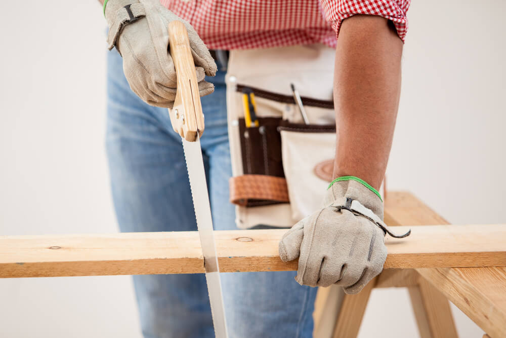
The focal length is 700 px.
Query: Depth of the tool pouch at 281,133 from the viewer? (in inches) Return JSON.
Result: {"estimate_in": 47.3}
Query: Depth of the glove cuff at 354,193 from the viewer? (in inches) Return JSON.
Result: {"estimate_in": 37.0}
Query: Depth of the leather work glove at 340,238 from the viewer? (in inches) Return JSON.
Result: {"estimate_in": 35.6}
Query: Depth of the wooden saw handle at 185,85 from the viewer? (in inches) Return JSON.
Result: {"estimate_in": 34.7}
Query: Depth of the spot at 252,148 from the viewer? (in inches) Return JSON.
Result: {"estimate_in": 47.3}
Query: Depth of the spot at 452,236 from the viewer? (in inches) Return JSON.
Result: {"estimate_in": 40.3}
